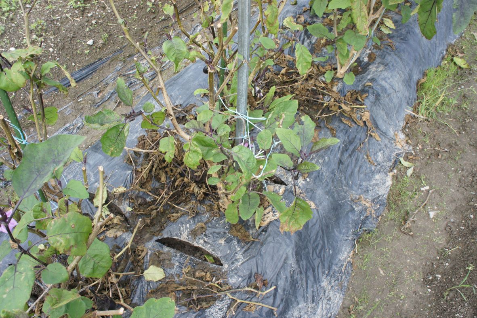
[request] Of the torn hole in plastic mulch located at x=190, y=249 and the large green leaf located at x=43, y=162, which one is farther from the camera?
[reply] torn hole in plastic mulch
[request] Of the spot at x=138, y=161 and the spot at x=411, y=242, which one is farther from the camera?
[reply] spot at x=411, y=242
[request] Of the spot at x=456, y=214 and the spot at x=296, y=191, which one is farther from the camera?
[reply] spot at x=456, y=214
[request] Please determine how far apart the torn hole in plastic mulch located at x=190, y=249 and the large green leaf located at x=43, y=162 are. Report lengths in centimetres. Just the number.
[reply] 57.7
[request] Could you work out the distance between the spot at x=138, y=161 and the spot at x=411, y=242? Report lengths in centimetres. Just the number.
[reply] 106.4
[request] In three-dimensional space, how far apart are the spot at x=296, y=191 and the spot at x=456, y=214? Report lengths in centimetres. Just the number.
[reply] 79.5
